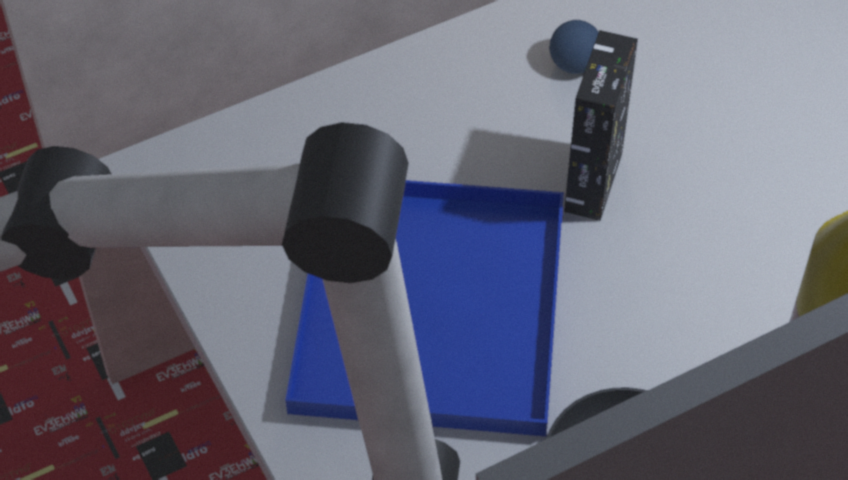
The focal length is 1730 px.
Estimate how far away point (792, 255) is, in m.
1.684
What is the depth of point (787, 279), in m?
1.667
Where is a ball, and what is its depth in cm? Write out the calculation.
Location: (572, 45)
Edges: (562, 69), (579, 20)
Size in the image = sqrt((579 - 562)^2 + (69 - 20)^2) = 52 px
Actual size: about 5.4 cm
Distance = focal length * actual size / size in the image = 1730 * 5.4 / 52 = 179.7 cm
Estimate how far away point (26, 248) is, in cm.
125.3
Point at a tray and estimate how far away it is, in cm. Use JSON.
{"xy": [458, 310], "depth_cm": 164.4}
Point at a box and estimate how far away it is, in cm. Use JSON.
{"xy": [599, 124], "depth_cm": 159.7}
